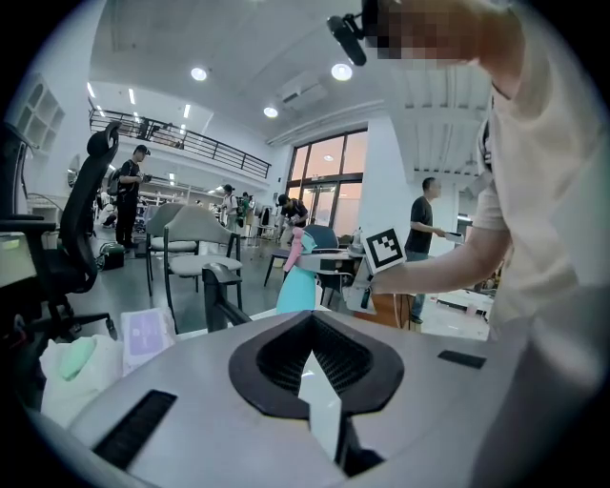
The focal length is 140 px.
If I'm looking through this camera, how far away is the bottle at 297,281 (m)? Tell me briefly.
That's 0.28m.
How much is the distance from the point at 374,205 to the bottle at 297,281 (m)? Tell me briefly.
I'd say 3.77m.
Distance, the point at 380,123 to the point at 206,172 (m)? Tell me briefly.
Around 6.06m.
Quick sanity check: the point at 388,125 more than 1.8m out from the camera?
yes
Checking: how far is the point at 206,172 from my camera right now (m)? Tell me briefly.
Depth: 4.44m.
